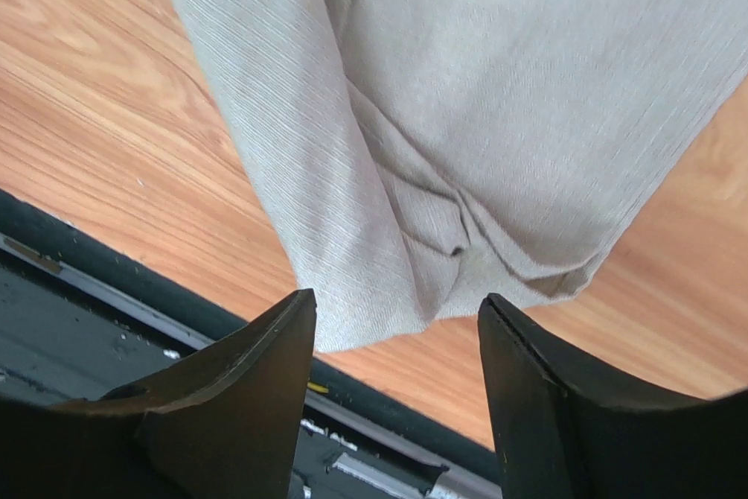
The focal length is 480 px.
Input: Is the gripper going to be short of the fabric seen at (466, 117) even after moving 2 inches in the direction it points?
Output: yes
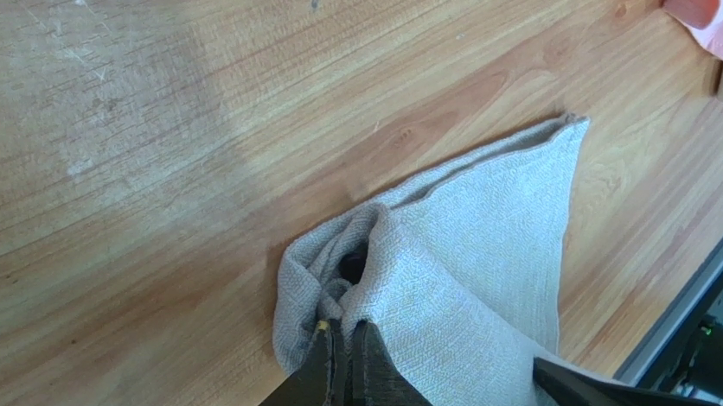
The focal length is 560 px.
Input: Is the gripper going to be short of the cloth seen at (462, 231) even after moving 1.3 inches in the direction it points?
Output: yes
